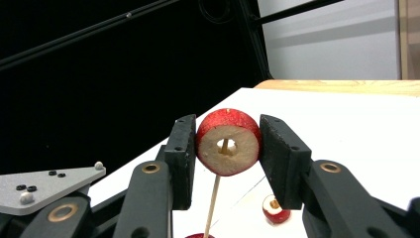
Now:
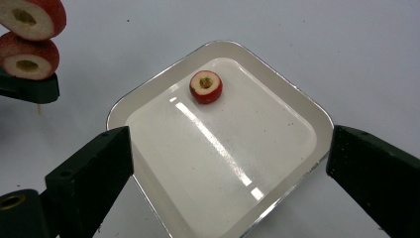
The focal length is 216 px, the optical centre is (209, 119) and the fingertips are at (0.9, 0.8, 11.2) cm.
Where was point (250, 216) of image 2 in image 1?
out of view
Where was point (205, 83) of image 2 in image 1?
[274, 205]
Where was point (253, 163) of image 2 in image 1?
out of view
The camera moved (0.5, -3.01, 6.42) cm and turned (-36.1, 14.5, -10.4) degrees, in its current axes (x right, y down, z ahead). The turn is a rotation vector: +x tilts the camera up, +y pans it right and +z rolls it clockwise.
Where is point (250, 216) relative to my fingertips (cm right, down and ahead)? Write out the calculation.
Same point in image 1: out of view, so can't triangulate
Depth ~ 14.9 cm
Right of the camera = (x - centre x) * depth / focal length = (250 - 209) * 14.9 / 216 = 2.8 cm
Down from the camera = (y - centre y) * depth / focal length = (216 - 119) * 14.9 / 216 = 6.7 cm
From the fingertips = (right, down, depth) - fingertips = (2.8, 6.7, 14.9) - (0.9, 0.8, 11.2) = (1.9, 5.9, 3.7) cm
Between the fingers? no
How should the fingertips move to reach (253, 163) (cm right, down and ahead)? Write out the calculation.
Same point in image 1: out of view, so can't triangulate
Depth ~ 17.3 cm
Right of the camera = (x - centre x) * depth / focal length = (253 - 209) * 17.3 / 216 = 3.5 cm
Down from the camera = (y - centre y) * depth / focal length = (163 - 119) * 17.3 / 216 = 3.5 cm
From the fingertips = (right, down, depth) - fingertips = (3.5, 3.5, 17.3) - (0.9, 0.8, 11.2) = (2.6, 2.7, 6.1) cm
Between the fingers? no
